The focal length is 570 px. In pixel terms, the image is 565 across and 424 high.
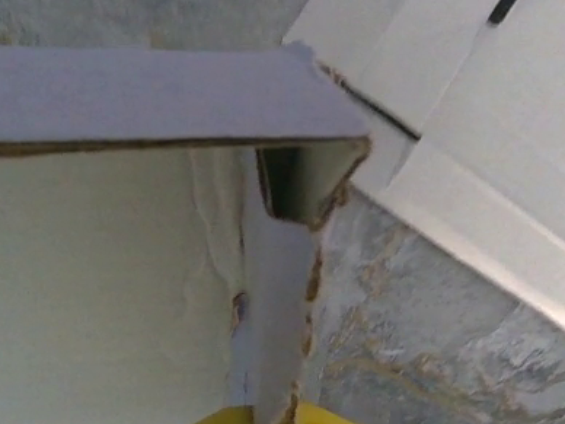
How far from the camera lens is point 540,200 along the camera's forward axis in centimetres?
20.7

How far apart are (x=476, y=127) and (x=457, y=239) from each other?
40mm

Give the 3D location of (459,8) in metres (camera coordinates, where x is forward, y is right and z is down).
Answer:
(0.195, 0.059, -0.069)

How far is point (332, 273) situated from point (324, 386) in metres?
0.041

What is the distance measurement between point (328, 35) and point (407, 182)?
5.7cm

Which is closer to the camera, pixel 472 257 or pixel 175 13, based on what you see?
pixel 175 13

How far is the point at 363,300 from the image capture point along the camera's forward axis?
20.7cm

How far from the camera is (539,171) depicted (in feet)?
0.675

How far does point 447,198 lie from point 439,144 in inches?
0.77

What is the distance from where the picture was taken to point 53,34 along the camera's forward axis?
18.0cm

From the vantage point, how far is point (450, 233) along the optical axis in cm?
20.7

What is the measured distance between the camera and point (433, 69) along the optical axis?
0.194 meters

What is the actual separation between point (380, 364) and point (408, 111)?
9.1cm

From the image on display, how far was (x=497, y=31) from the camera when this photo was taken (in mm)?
197

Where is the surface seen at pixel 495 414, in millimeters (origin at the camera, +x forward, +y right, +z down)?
(220, 82, 78)

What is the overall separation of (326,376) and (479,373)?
0.061m

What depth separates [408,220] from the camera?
0.673 feet

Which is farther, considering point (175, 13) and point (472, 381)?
point (472, 381)

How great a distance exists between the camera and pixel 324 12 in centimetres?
19.8

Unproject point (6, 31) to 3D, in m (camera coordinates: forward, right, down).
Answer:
(0.177, -0.088, -0.058)
